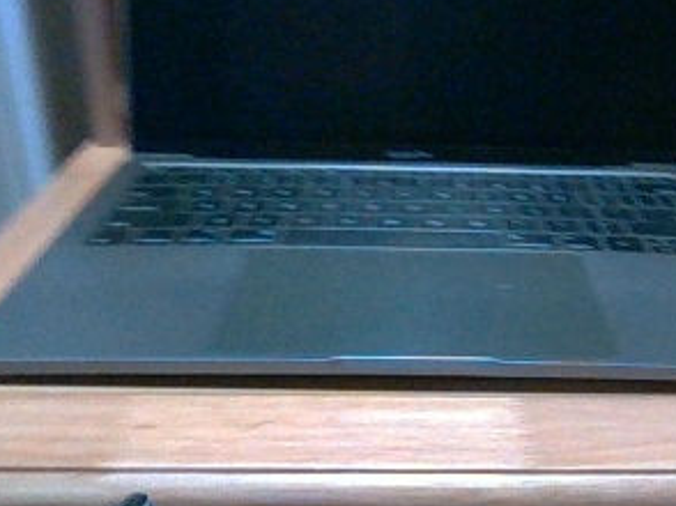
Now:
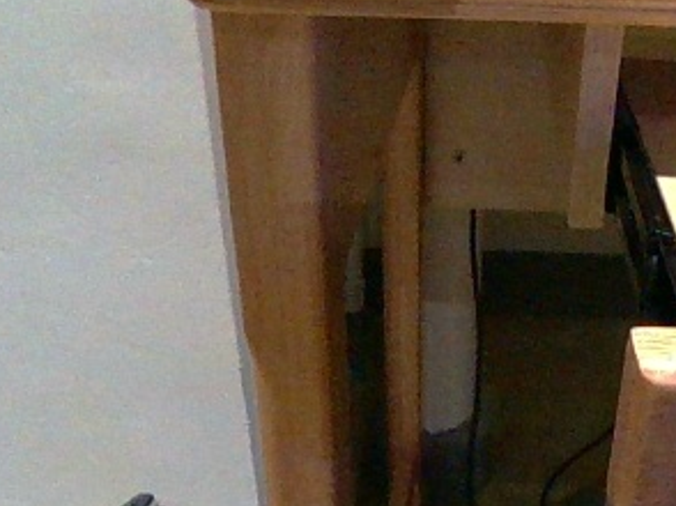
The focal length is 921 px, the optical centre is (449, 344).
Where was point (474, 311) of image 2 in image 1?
hidden
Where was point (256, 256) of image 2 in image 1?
out of view
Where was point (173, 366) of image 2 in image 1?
out of view
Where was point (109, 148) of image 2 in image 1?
out of view
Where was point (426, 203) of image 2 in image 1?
hidden
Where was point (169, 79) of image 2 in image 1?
out of view
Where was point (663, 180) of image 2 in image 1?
out of view
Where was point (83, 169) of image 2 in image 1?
out of view
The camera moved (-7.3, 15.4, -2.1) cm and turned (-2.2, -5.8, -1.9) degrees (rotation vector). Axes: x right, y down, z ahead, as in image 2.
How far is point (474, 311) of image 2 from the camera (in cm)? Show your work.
Same point in image 1: hidden, so can't triangulate
Depth: about 99.2 cm
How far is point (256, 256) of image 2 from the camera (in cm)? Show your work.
Same point in image 1: out of view, so can't triangulate
Depth: about 37.5 cm
